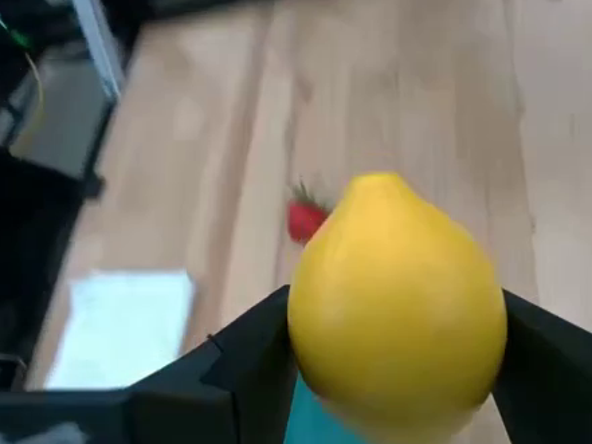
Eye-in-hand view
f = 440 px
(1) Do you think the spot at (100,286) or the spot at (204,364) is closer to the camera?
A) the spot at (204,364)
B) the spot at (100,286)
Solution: A) the spot at (204,364)
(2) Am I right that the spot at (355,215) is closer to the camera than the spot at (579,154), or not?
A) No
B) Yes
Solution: B) Yes
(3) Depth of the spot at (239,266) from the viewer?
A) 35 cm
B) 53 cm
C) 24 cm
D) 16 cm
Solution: A) 35 cm
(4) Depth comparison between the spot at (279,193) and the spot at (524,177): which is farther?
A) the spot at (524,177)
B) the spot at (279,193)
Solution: B) the spot at (279,193)
